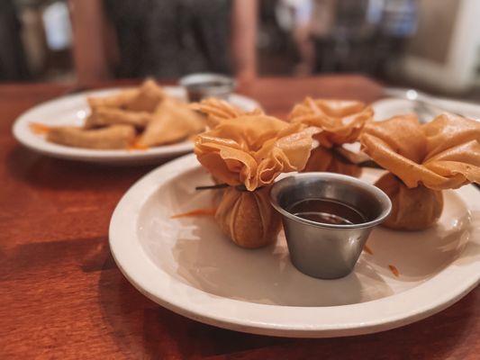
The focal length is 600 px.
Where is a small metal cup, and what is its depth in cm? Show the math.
Location: (325, 237)
Opposite edges: (312, 275), (341, 175)
Span in the image = sqrt((341 - 312)^2 + (275 - 175)^2) = 104 px
Real span: about 5.7 cm
Depth = focal length * real span / span in the image = 600 * 5.7 / 104 = 32.9 cm
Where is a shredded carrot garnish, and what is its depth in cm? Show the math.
Location: (196, 213)
Opposite edges: (170, 217), (216, 210)
Span in the image = sqrt((216 - 170)^2 + (217 - 210)^2) = 47 px
Real span: about 3.0 cm
Depth = focal length * real span / span in the image = 600 * 3.0 / 47 = 38.3 cm
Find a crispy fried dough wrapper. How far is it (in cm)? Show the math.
Location: (251, 171)
Opposite edges: (240, 245), (261, 115)
Span in the image = sqrt((261 - 240)^2 + (245 - 115)^2) = 132 px
Real span: about 7.5 cm
Depth = focal length * real span / span in the image = 600 * 7.5 / 132 = 34.1 cm
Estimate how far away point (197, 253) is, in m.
0.35
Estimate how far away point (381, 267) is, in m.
0.34
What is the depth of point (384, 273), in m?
0.34
